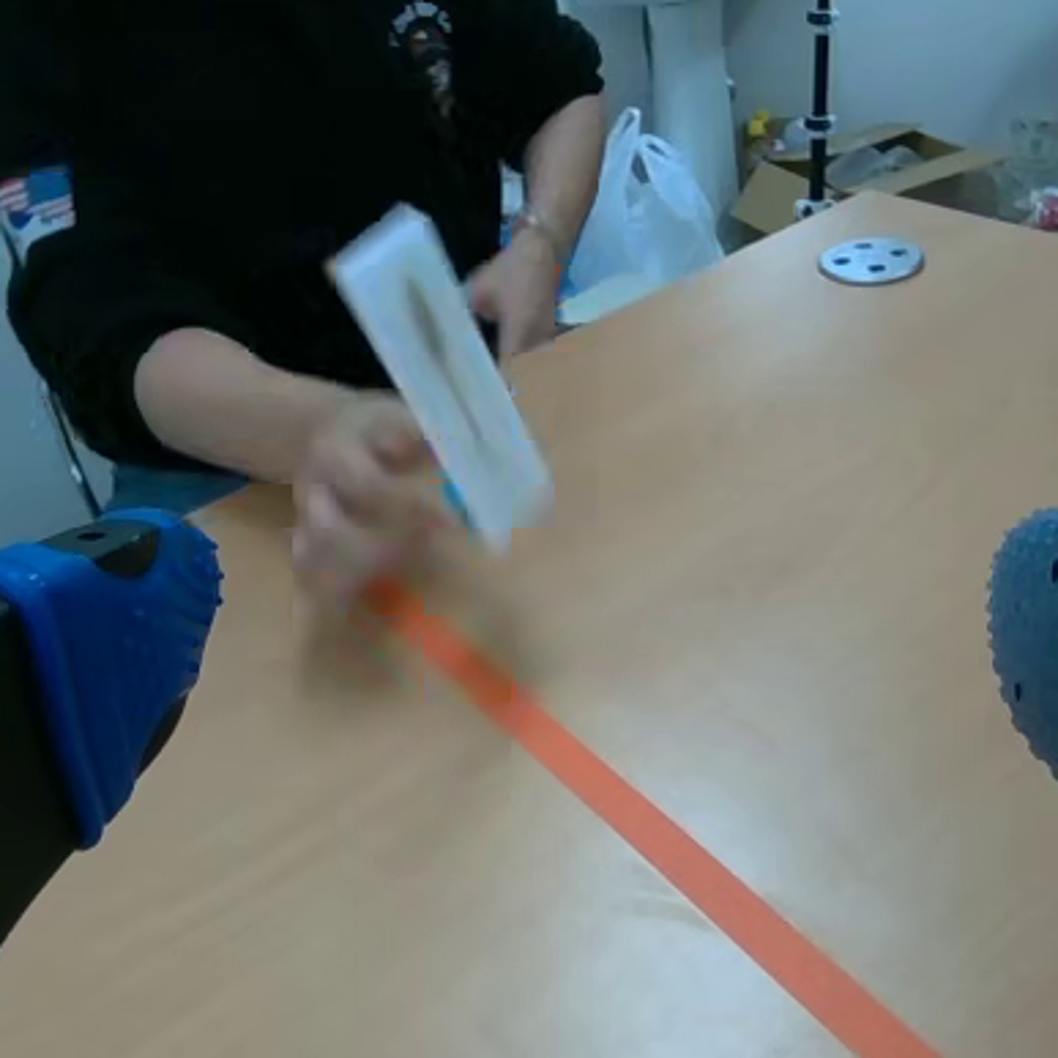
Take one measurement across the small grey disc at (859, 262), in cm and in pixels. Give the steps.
Actual size ≈ 7.4 cm
Endpoints: (821, 262), (922, 262)
Size in pixels = 922 - 821 = 101 px
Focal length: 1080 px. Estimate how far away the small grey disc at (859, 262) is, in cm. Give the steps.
Distance = focal length · actual size / size in pixels = 1080 · 7.4 / 101 = 79.1 cm
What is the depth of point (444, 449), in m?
0.44
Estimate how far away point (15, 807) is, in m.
0.09
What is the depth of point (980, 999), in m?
0.35
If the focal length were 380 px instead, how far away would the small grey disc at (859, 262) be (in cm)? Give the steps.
Distance = focal length · actual size / size in pixels = 380 · 7.4 / 101 = 27.8 cm
